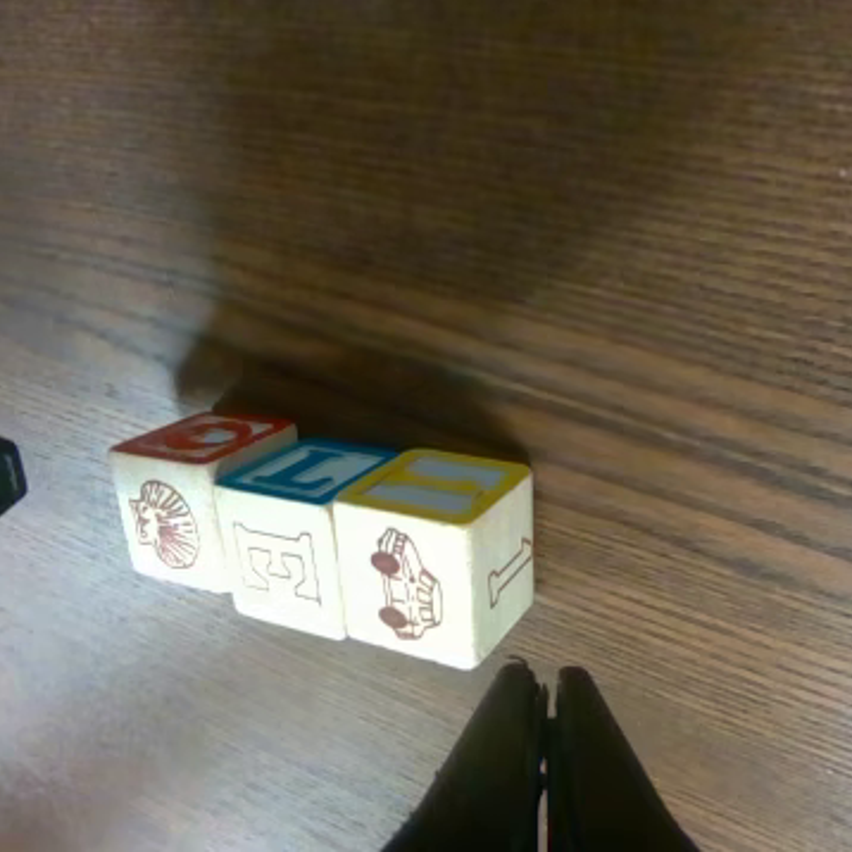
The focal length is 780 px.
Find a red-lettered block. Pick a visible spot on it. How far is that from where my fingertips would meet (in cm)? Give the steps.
Where the fingertips would meet: at (538, 704), depth: about 9.5 cm
Red-lettered block: at (170, 462), depth: about 16.2 cm
Forward = object depth - fingertip depth = 16.2 - 9.5 = 6.7 cm
Right of the fingertips: about -7.8 cm
Down from the fingertips: about -2.6 cm
Total distance = sqrt(forward^2 + right^2 + down^2) = sqrt(6.7^2 + (-7.8)^2 + (-2.6)^2) = 10.6 cm
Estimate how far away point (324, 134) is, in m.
0.157
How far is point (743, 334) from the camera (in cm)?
13.5
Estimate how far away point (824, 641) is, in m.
0.146
